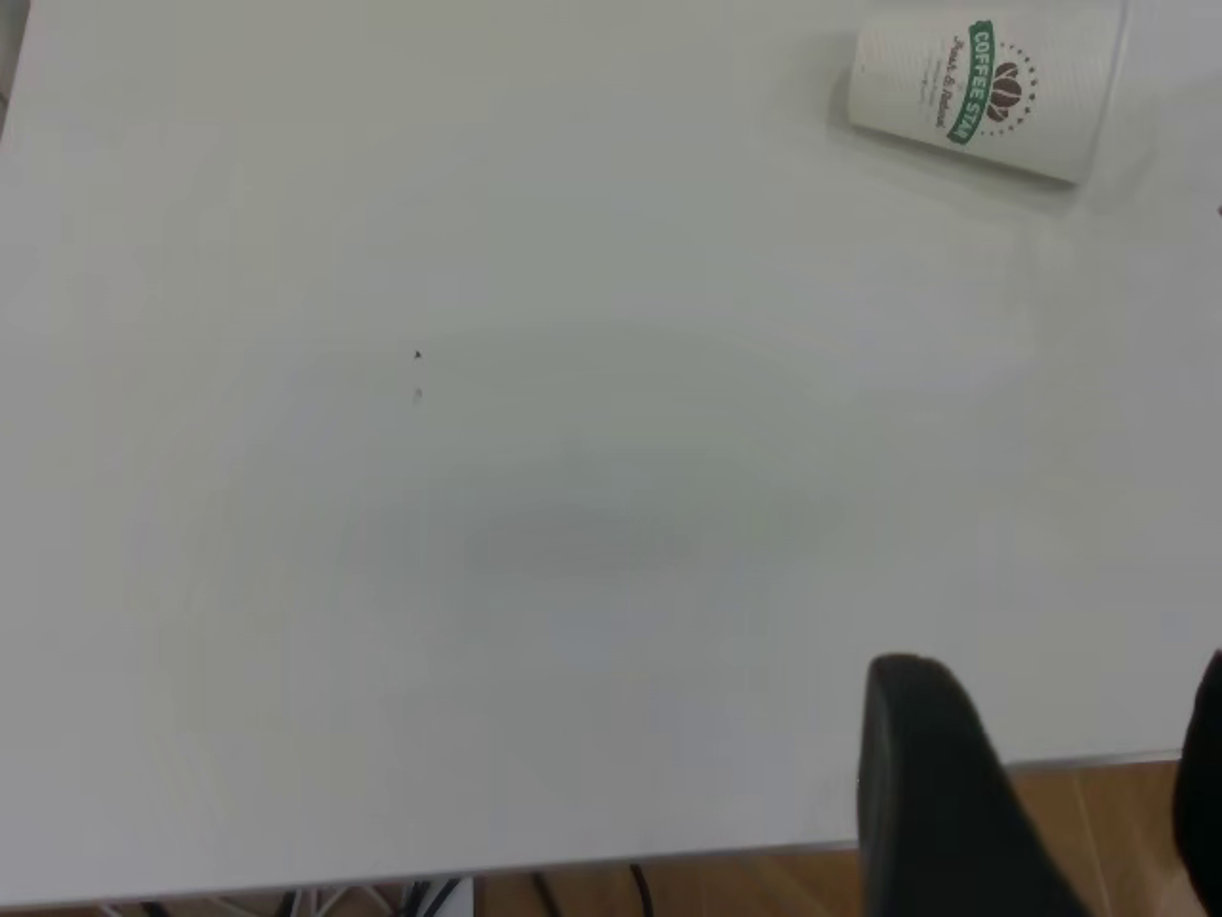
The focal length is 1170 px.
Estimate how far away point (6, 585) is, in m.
0.511
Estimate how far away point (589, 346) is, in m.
0.558
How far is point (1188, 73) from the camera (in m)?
0.625
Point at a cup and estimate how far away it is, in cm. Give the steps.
Position in the image: (1003, 85)
Endpoints: (862, 31), (1108, 95)
Apparent span = sqrt((1108 - 862)^2 + (95 - 31)^2) = 254 px
Real span ≈ 11.9 cm
Depth = focal length * real span / apparent span = 1170 * 11.9 / 254 = 54.8 cm
